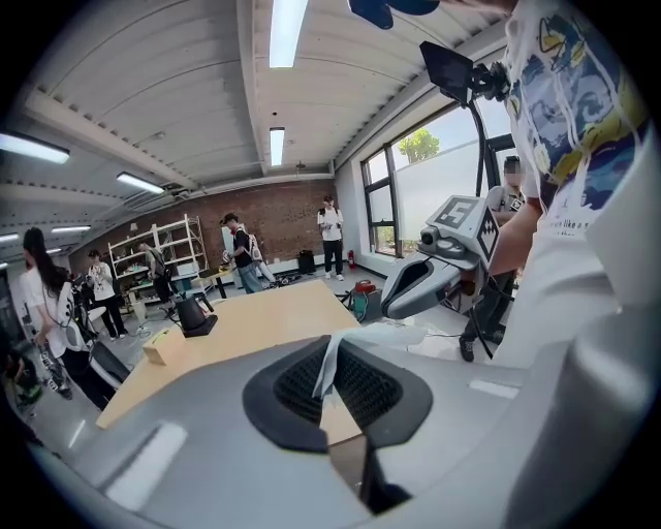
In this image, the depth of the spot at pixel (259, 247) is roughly 395.2 centimeters.
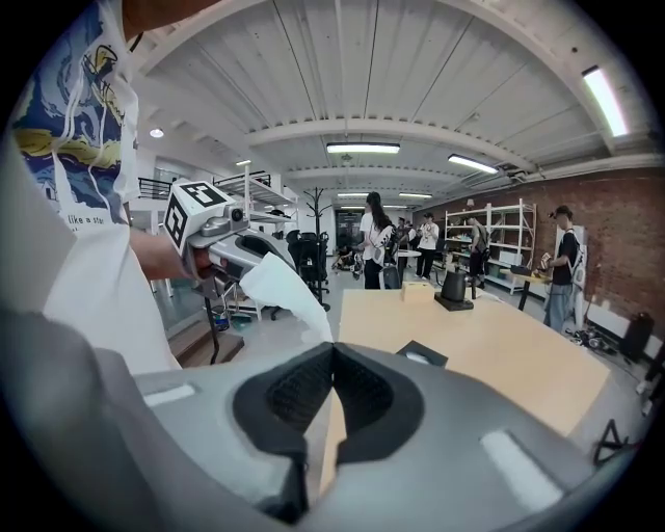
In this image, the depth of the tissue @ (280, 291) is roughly 14.5 centimeters.
